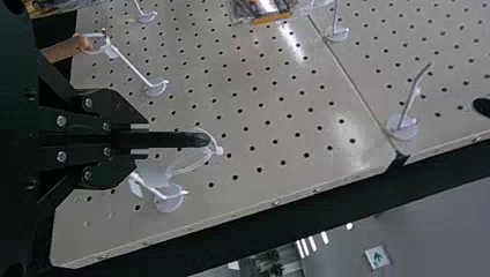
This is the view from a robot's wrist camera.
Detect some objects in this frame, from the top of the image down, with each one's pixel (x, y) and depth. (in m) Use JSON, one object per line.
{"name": "white plastic hook", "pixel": [143, 17], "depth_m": 0.455}
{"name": "white plastic hook", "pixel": [336, 34], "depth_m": 0.382}
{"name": "white metal pegboard", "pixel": [388, 43], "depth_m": 0.365}
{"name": "white plastic hook", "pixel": [153, 88], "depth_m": 0.367}
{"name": "white metal pegboard", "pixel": [288, 122], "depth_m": 0.320}
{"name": "white plastic hook", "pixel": [403, 127], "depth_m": 0.296}

